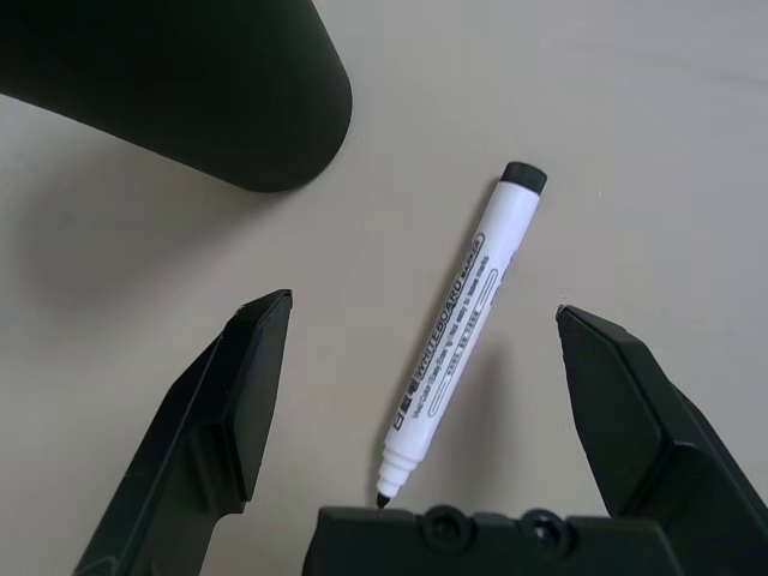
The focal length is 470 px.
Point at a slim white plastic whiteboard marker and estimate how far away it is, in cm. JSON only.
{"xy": [457, 329], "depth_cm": 14.5}
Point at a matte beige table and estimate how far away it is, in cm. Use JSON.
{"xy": [673, 155], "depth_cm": 14.4}
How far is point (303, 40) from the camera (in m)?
0.121
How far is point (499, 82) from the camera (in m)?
0.158
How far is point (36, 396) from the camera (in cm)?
19.0
